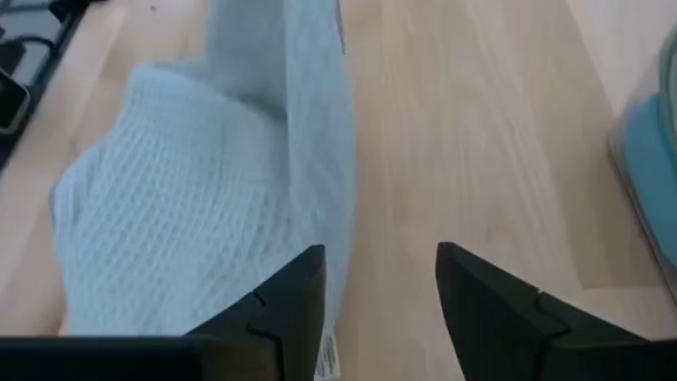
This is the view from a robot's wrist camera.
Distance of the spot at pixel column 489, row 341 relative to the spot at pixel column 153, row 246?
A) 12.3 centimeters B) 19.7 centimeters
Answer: B
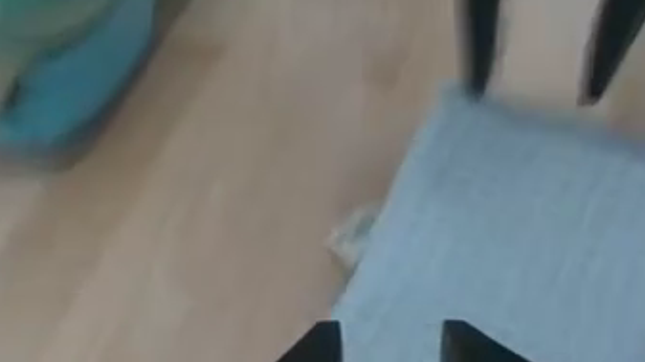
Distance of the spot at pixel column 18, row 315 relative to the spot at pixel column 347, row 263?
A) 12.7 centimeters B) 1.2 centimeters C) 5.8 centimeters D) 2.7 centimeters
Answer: A
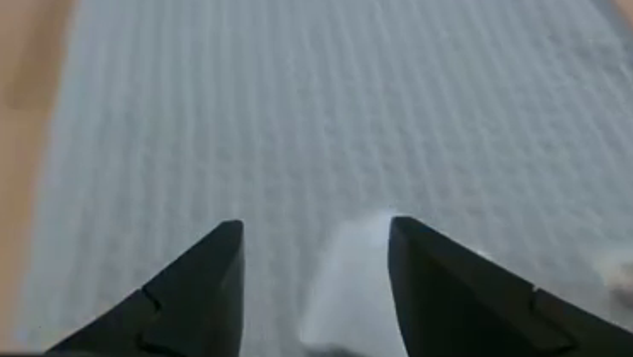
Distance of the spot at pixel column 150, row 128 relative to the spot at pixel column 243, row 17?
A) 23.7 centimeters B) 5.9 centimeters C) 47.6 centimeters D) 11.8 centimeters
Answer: B
